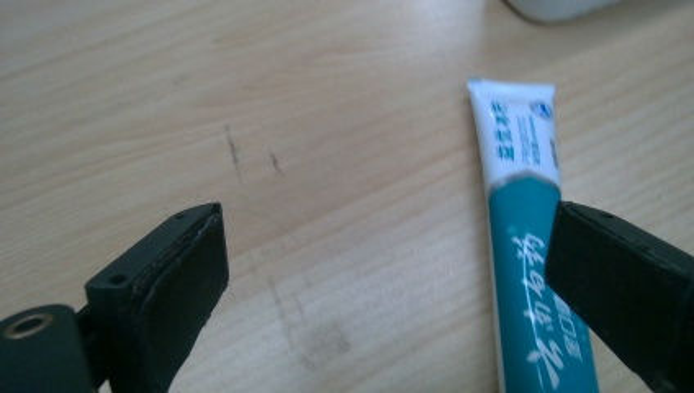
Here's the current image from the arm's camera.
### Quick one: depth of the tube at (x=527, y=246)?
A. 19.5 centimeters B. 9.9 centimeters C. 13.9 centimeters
C

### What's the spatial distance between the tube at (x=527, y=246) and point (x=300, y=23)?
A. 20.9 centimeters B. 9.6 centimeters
A

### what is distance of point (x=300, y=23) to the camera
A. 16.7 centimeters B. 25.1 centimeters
B

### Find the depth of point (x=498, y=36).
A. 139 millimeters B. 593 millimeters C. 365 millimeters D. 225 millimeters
D

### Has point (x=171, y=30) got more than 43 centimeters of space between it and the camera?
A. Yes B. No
B

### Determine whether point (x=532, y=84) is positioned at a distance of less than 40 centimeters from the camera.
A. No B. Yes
B

